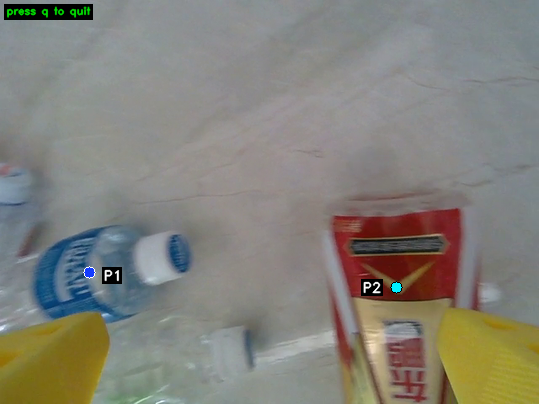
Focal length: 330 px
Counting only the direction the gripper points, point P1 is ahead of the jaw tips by 0.084 m.
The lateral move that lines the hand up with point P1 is 0.104 m left.
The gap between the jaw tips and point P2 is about 0.069 m.
